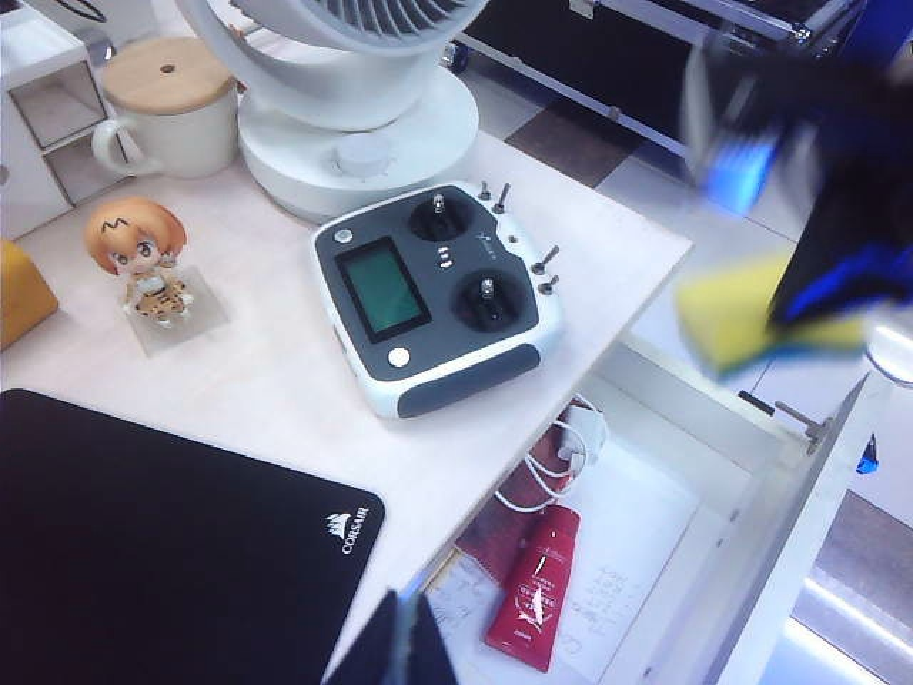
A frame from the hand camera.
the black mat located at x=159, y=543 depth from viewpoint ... 379 mm.
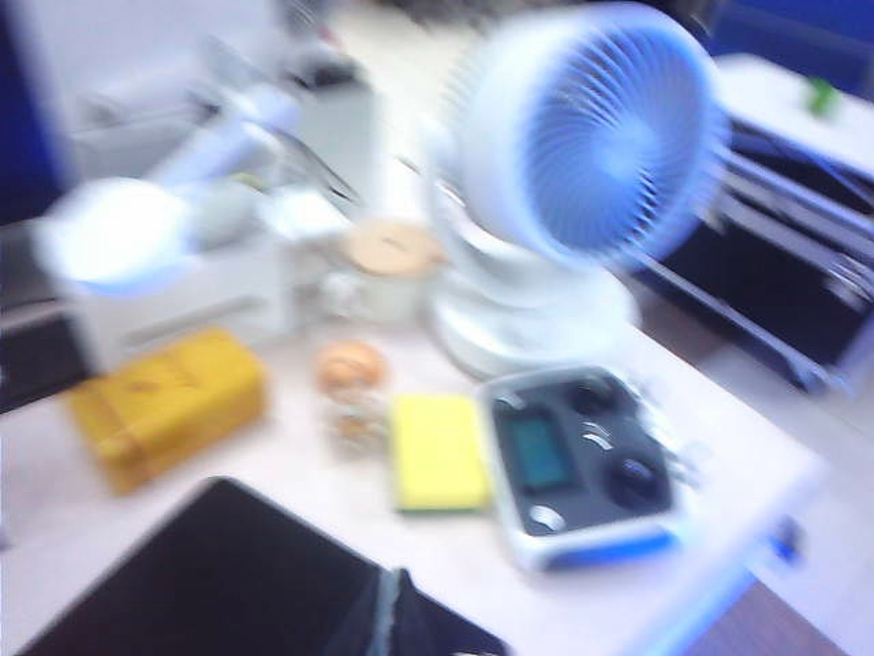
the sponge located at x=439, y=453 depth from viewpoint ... 497 mm.
